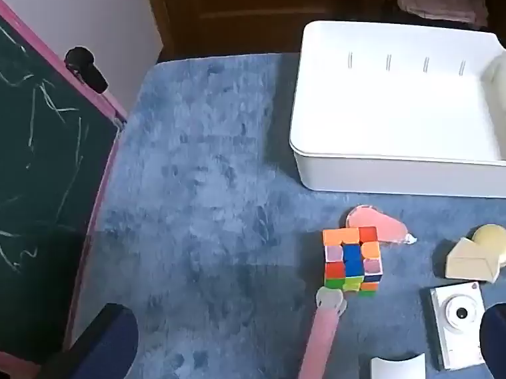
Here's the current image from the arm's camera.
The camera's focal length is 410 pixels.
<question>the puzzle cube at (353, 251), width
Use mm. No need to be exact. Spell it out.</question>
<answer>fifty-three millimetres</answer>
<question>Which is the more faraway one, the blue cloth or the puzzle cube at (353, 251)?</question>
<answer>the blue cloth</answer>
